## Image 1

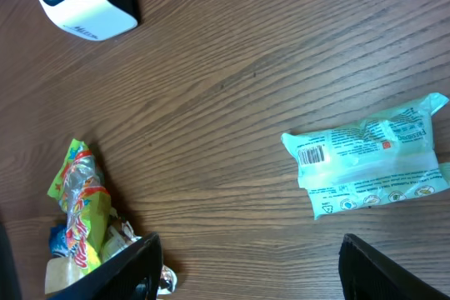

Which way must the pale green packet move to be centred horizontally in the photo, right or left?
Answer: left
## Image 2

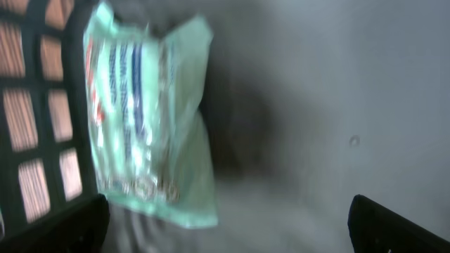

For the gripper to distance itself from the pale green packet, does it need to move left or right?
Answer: right
